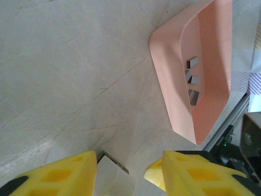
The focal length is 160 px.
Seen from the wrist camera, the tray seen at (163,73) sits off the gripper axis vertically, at 15 millimeters up.
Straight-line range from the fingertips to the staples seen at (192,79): 206 millimeters.
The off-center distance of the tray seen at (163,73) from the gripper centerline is 42 millimeters right.
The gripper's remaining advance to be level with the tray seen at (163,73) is 118 millimeters.
